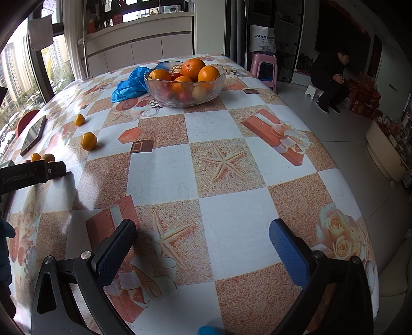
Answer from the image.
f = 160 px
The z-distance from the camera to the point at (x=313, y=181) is 13 centimetres.
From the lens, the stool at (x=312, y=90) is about 152 centimetres away.
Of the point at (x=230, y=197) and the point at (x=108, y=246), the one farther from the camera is the point at (x=230, y=197).
